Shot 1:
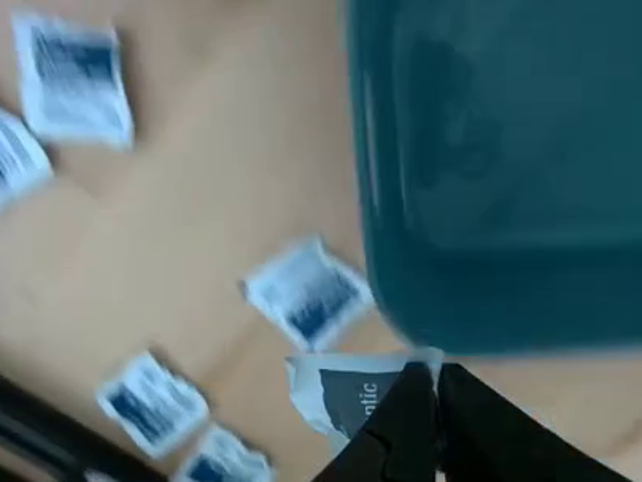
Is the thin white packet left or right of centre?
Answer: left
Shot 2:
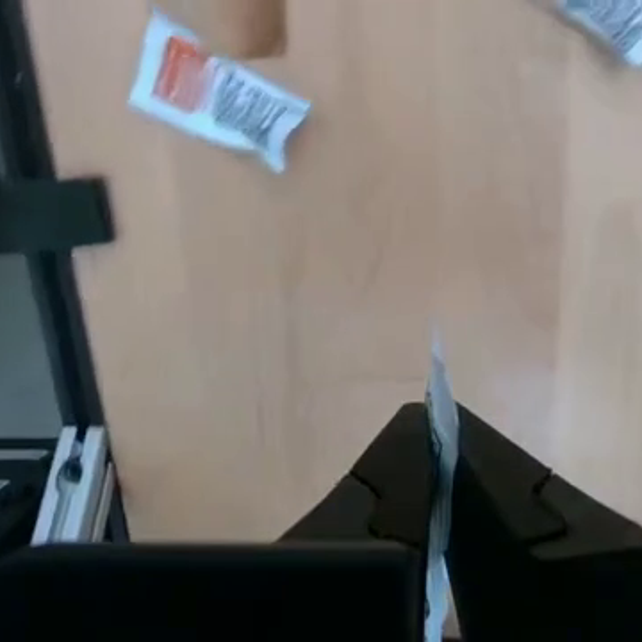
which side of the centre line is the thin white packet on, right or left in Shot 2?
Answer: left
